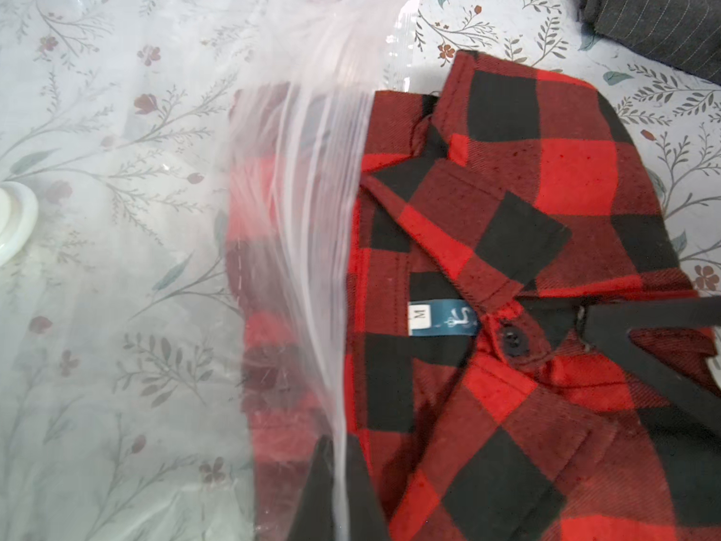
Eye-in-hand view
distance camera the spot at [682, 144] ~218 mm
Determine whether the spot at [361, 530] is positioned at a distance of less than 100 mm from the camera. Write 1 for yes and 0 for no. 1
ok so the neck label located at [422, 318] and the spot at [702, 227], which one is further away from the camera in this shot the spot at [702, 227]
Does the spot at [63, 418] appear closer to the camera than the spot at [484, 461] in this picture? Write 1 for yes and 0 for no. 0
Give me the range from the camera to the spot at [448, 289]. ~139 mm
what is distance of the spot at [103, 481] to the camera ~140 mm
